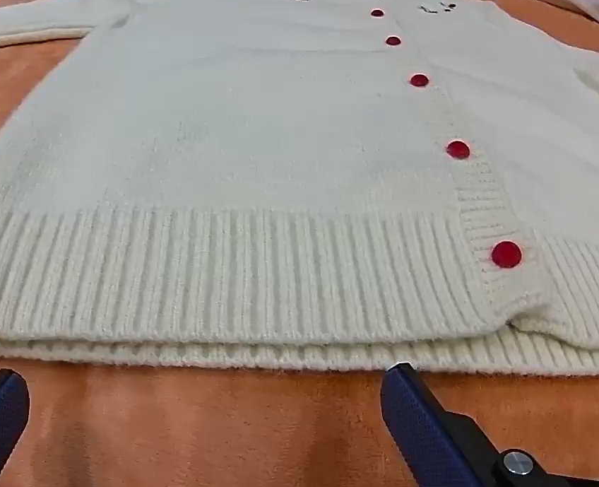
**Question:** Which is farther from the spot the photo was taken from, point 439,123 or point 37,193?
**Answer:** point 439,123

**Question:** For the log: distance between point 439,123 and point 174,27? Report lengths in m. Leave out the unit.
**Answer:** 0.223

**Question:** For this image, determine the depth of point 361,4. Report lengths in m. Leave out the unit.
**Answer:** 0.404

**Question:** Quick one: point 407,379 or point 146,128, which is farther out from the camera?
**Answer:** point 146,128

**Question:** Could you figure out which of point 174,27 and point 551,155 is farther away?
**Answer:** point 174,27

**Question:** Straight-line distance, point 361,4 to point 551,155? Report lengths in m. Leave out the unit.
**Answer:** 0.269

